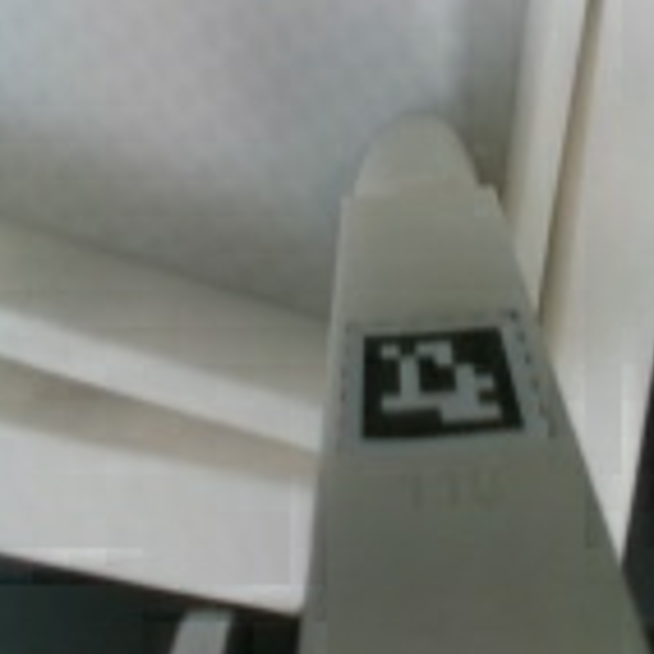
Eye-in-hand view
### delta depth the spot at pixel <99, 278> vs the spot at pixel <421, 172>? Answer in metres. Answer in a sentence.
It's 0.054 meters farther away.

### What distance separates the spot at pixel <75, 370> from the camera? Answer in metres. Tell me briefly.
Looks like 0.173 meters.

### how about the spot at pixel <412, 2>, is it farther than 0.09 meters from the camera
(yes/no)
yes

